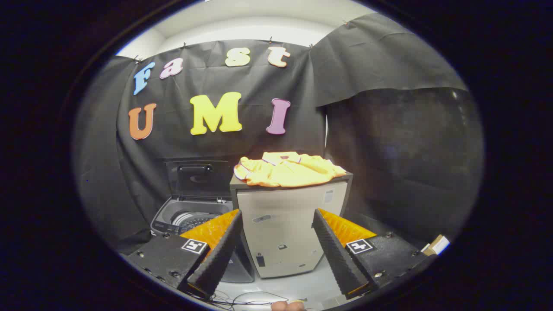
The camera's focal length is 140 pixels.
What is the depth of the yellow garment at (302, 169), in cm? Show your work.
True size ≈ 36.4 cm
Edge pixels: (233, 169), (344, 169)
Size in pixels = 344 - 233 = 111 px
Distance from the camera = focal length · true size / size in pixels = 140 · 36.4 / 111 = 45.9 cm
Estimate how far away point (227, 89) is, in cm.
81.7
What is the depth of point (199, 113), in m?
0.80
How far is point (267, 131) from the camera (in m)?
0.99
